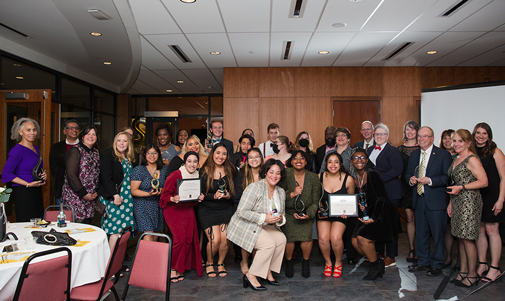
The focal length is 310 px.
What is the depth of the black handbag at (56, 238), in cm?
251.4
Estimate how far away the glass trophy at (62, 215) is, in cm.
303.9
